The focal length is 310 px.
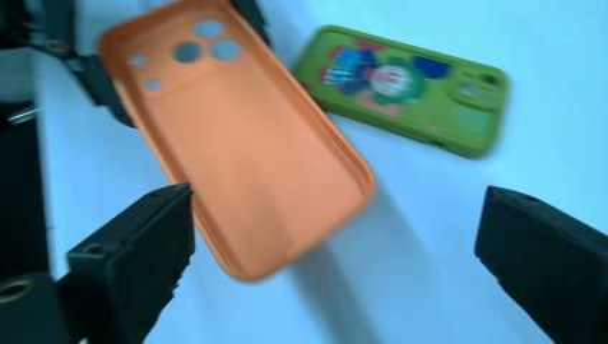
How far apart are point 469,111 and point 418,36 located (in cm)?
8.9

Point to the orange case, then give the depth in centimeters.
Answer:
(244, 151), 15.6 centimeters

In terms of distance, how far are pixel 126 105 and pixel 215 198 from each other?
0.065 meters

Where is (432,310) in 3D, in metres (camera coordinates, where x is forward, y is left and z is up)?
(0.169, -0.070, -0.076)

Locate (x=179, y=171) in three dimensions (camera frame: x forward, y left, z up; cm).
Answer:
(15.0, 6.0, 0.0)

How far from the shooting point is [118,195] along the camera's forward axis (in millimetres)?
213

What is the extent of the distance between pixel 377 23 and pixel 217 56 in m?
0.163

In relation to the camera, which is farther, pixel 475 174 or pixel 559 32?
pixel 559 32

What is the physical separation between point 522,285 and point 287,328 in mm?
126

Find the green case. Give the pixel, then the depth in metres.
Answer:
(409, 82), 0.226 metres

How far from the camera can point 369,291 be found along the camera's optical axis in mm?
175

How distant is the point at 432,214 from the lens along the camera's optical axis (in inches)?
7.60

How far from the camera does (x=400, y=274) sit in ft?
0.585

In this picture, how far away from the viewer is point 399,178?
20.5 cm

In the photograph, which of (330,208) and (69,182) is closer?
(330,208)

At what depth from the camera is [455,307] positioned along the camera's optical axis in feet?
0.554

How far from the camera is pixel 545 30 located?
25.7 cm

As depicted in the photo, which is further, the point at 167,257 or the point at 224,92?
the point at 224,92

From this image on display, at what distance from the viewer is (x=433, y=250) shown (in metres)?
0.183
